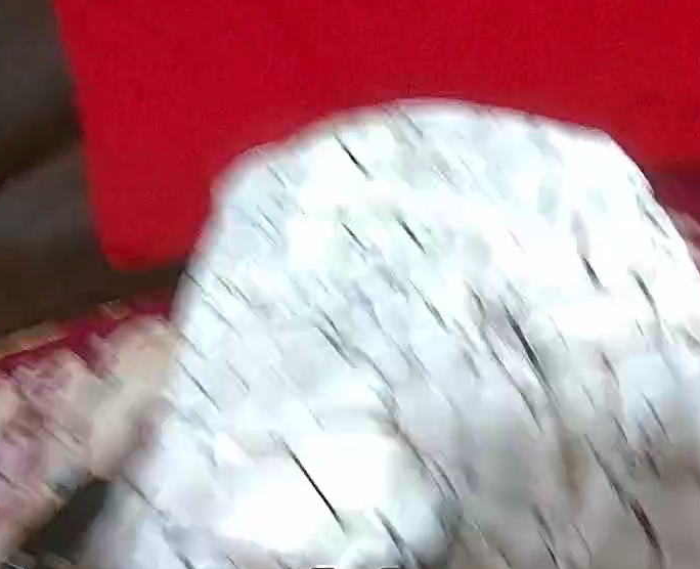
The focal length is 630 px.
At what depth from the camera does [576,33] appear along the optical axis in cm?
40.4

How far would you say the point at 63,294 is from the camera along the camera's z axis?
58.3 centimetres

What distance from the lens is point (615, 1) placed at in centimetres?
38.8

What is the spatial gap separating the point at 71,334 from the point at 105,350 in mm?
89

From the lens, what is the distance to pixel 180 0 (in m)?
0.494

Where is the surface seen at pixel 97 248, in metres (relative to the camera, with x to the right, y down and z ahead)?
(-0.232, -0.041, 0.555)

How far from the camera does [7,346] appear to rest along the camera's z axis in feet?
1.970

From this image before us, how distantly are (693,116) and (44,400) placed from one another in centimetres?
52.5

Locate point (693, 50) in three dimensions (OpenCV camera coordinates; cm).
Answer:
(23.3, -17.4, 37.3)

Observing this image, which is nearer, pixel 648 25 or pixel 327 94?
pixel 648 25

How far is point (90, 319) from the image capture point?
1.718 feet

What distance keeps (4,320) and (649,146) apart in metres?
0.640

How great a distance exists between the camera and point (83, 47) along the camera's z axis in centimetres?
52.9

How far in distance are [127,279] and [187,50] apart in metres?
0.213

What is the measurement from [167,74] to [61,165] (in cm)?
15.0

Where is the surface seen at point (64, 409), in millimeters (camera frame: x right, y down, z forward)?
(-208, 84, 422)

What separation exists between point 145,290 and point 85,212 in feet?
0.322

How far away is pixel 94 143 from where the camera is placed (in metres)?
0.538

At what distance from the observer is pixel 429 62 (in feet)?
1.463
